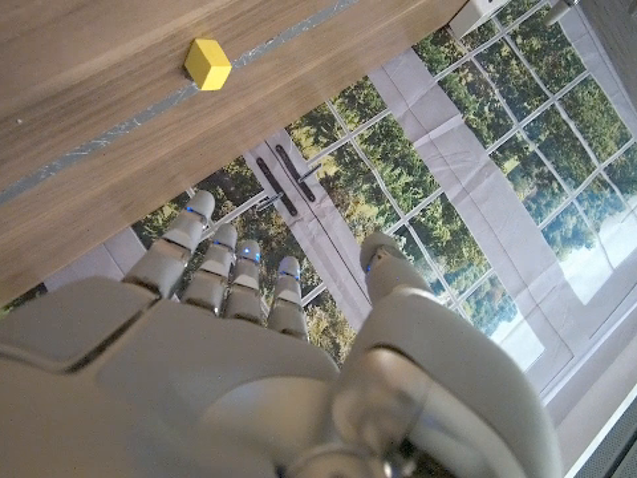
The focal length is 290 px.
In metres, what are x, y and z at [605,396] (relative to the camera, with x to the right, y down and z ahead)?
(0.631, 0.324, 0.708)

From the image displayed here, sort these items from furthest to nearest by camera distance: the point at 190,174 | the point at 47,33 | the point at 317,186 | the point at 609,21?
the point at 609,21
the point at 317,186
the point at 190,174
the point at 47,33

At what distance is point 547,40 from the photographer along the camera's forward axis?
2.748 feet

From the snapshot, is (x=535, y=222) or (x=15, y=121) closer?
(x=15, y=121)

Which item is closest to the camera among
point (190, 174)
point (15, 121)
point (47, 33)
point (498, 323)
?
point (47, 33)

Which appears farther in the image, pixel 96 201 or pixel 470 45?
pixel 470 45

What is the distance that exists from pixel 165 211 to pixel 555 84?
0.98 metres

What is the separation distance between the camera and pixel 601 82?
862mm

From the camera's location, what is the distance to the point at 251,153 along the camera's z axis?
565 millimetres

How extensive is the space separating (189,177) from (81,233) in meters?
0.17

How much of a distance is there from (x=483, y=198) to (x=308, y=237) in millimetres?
417

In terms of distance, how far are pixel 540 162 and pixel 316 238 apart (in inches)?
23.25

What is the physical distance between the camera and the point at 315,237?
575 millimetres

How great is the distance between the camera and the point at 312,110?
2.028ft

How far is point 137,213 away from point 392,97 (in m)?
0.57

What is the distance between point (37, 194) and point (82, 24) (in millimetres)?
175

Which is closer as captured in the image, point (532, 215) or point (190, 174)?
point (190, 174)

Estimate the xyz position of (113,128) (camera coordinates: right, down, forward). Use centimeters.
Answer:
(-18.7, -9.3, 25.5)

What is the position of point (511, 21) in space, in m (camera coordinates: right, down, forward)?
(0.484, -0.508, 0.819)

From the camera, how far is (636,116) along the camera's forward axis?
0.88m

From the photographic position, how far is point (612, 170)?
82.6 centimetres

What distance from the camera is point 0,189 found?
22.1 cm

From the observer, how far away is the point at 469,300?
659 mm
